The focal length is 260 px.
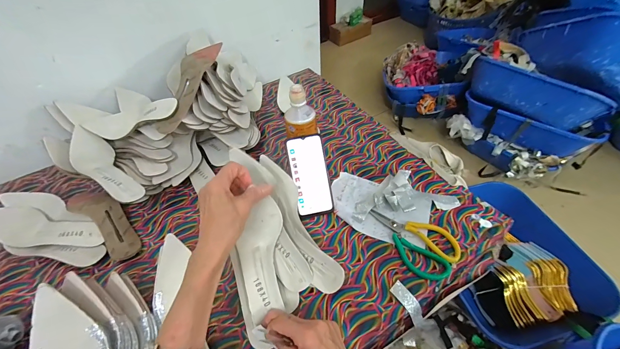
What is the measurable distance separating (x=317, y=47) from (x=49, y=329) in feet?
3.073

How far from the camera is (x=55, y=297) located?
1.109ft

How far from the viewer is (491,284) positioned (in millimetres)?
1011

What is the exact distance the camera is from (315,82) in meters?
0.878

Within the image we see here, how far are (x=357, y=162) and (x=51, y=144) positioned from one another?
0.684 m

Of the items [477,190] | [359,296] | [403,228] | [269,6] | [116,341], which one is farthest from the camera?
[477,190]

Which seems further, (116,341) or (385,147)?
(385,147)

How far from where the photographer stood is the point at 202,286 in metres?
0.282

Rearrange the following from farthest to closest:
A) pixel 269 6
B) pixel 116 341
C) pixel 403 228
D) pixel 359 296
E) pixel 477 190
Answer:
pixel 477 190 > pixel 269 6 > pixel 403 228 > pixel 359 296 > pixel 116 341

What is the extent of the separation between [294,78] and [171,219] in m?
0.603

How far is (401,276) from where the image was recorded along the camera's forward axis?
1.493ft

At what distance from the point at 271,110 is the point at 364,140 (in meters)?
0.298

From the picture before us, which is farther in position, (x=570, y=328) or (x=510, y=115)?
(x=510, y=115)

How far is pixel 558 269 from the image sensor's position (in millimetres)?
990

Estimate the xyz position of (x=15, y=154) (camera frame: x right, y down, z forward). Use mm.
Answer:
(-735, -49, 661)

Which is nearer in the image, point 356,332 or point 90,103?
point 356,332

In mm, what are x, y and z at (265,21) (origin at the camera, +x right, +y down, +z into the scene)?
(-139, -478, 828)

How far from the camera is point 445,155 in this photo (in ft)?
2.354

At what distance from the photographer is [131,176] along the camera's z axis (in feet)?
1.831

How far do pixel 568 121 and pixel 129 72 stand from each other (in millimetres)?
1704

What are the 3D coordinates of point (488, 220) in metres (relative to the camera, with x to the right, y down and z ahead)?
(0.352, 0.091, 0.522)

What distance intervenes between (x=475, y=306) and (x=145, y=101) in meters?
1.343

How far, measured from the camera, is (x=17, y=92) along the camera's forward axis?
1.984ft
